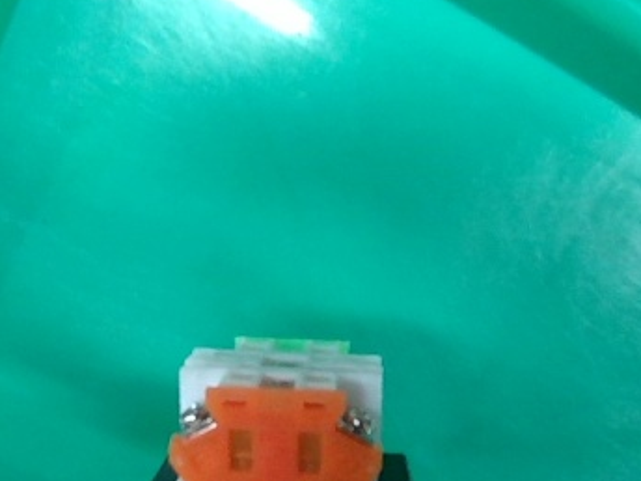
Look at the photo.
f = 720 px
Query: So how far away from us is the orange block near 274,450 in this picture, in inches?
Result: 5.0 in
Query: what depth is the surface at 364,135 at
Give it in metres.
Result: 0.180 m
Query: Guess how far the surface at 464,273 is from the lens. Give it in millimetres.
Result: 188 mm
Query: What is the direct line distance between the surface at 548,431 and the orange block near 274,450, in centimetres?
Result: 10.3 cm
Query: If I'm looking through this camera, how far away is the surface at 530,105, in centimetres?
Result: 17.6 cm
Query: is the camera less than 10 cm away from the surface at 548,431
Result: nope
